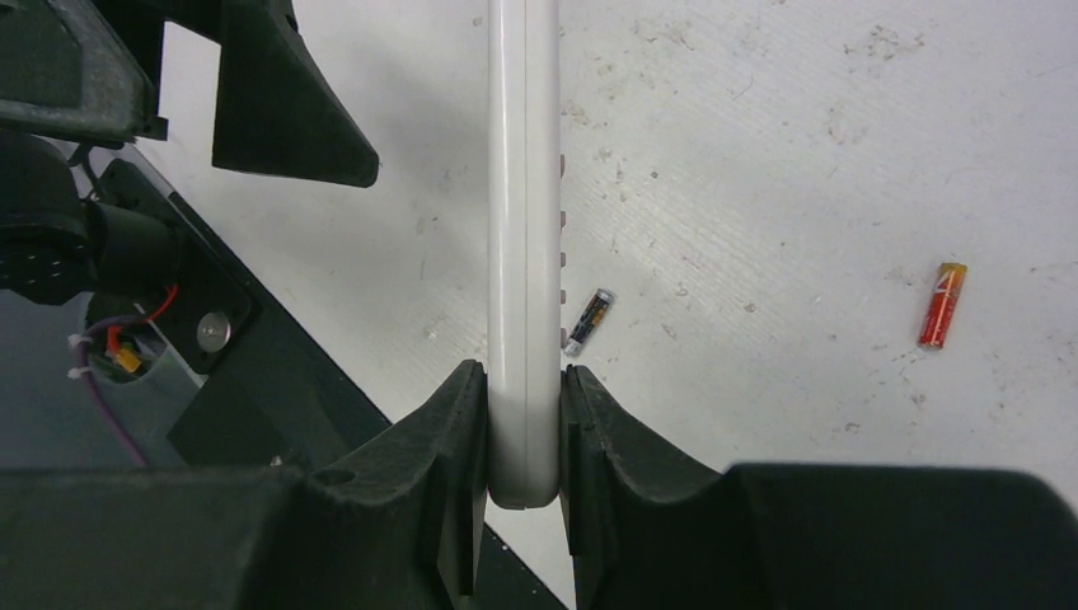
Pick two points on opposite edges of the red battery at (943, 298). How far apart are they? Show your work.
Actual span ≈ 4.3 cm
Edges: (929, 347), (955, 263)
Span in the image = √((955 - 929)² + (347 - 263)²) = 88 px
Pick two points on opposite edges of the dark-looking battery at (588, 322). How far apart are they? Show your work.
Actual span ≈ 4.4 cm
Edges: (568, 355), (608, 290)
Span in the image = √((608 - 568)² + (355 - 290)²) = 76 px
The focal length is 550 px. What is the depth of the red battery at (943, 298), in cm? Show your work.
Distance = focal length × actual span / span in the image = 550 × 4.3 / 88 = 26.9 cm
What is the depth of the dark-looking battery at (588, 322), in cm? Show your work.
Distance = focal length × actual span / span in the image = 550 × 4.4 / 76 = 31.8 cm
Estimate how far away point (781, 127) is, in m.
0.307
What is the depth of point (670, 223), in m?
0.319
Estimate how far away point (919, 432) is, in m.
0.270
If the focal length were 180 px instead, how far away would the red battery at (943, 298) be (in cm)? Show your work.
Distance = focal length × actual span / span in the image = 180 × 4.3 / 88 = 8.8 cm
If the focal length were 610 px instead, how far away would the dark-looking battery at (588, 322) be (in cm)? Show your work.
Distance = focal length × actual span / span in the image = 610 × 4.4 / 76 = 35.3 cm
